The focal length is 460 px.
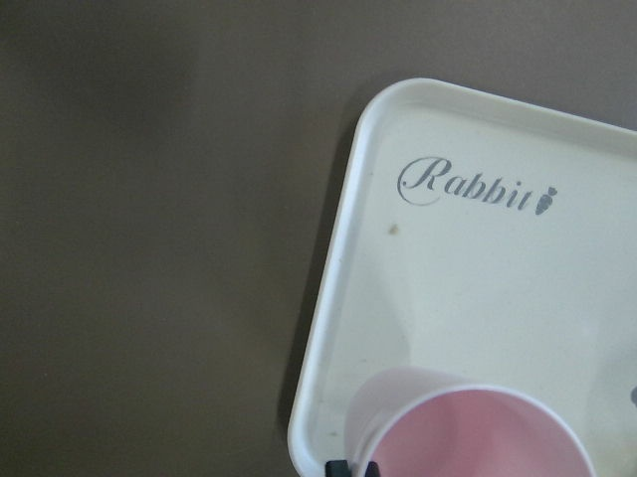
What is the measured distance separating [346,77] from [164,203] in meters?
0.11

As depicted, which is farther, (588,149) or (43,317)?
(588,149)

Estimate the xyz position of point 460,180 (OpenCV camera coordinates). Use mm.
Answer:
(75, -32, 247)

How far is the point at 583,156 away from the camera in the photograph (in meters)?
0.25

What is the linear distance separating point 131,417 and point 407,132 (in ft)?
0.68

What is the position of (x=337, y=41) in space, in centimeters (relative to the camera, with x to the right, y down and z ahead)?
(1.0, -10.4, 23.9)

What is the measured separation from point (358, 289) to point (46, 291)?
158 mm

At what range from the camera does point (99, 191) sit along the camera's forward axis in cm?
23.1

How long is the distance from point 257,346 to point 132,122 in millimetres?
130

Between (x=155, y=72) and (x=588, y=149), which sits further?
(x=588, y=149)

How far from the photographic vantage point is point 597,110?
0.25 metres

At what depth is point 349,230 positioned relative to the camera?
0.24 m

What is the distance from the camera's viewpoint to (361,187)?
241 mm

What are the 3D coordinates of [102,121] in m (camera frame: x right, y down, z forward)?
(-0.108, -0.060, 0.230)

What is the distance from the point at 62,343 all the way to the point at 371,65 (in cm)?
21.3

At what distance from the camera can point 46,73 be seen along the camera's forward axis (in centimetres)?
22.7

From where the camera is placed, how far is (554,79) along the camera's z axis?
0.824 ft

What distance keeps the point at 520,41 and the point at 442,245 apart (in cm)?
11.8

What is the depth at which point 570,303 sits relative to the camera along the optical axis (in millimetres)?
255

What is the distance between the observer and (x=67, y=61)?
227 mm

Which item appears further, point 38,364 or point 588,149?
point 588,149
